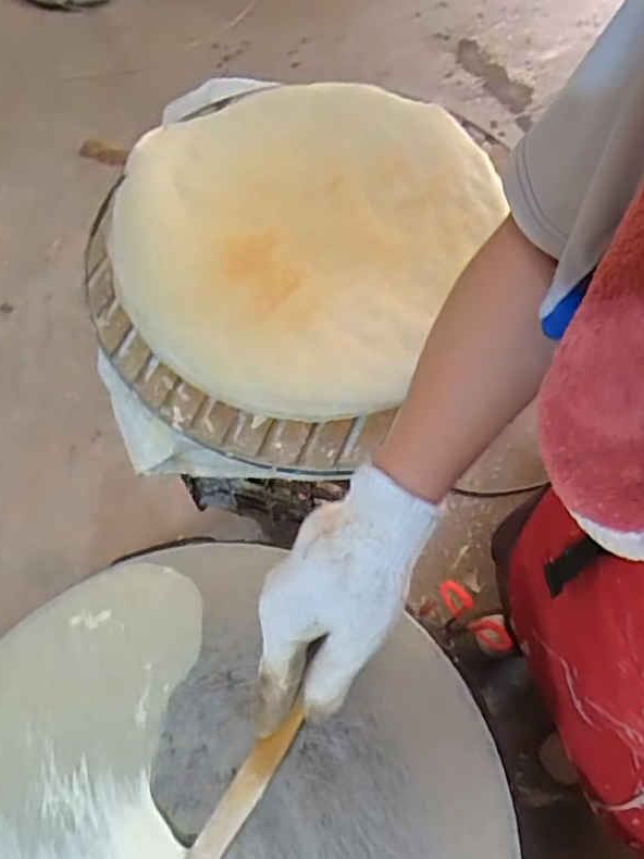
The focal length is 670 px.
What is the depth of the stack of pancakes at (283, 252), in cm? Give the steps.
Edges: (112, 212), (508, 212)
True span: about 38.0 cm
Span in the image = 508 - 112 = 396 px
Depth = focal length * true span / span in the image = 670 * 38.0 / 396 = 64.3 cm
